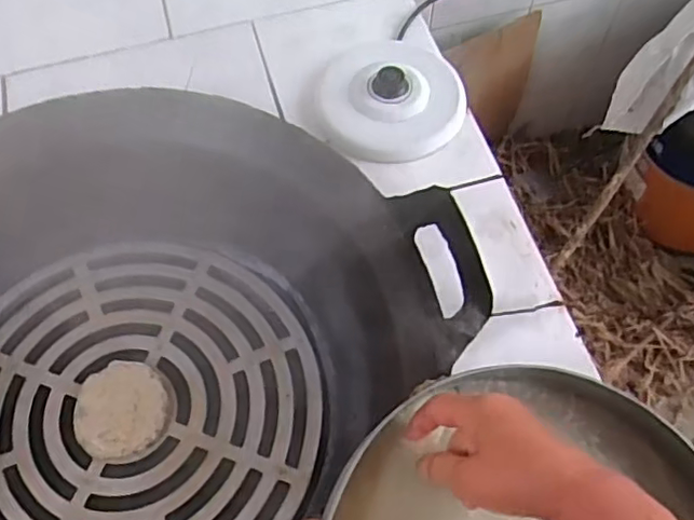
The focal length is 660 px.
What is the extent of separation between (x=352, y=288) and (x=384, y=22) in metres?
0.34

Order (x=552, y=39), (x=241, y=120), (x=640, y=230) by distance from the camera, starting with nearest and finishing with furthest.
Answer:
1. (x=241, y=120)
2. (x=552, y=39)
3. (x=640, y=230)

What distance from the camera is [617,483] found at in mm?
387

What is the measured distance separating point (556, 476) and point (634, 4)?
45.79 inches

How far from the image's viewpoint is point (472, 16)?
120.3cm

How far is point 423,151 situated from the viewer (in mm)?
696

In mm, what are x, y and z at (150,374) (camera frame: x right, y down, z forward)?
(-201, 117, 666)

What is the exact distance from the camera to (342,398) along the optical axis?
66.1cm

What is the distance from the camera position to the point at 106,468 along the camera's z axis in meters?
0.63

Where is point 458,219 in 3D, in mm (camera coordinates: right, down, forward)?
(94, -34, 563)

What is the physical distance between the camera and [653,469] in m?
0.52

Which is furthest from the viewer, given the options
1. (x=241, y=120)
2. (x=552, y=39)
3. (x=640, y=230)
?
(x=640, y=230)

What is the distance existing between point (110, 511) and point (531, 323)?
43.0cm

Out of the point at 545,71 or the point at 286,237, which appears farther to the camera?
the point at 545,71

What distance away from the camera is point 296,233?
710 millimetres

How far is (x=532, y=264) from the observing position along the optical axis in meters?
0.64

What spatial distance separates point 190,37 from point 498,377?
0.55 meters

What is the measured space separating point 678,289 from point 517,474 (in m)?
1.16

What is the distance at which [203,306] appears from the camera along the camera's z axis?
72.4cm

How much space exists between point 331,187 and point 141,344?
26.4 centimetres

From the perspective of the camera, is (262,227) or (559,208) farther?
(559,208)

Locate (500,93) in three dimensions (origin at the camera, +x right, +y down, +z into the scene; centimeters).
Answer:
(31.2, -34.1, 136.2)

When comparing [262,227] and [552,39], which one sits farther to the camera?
[552,39]
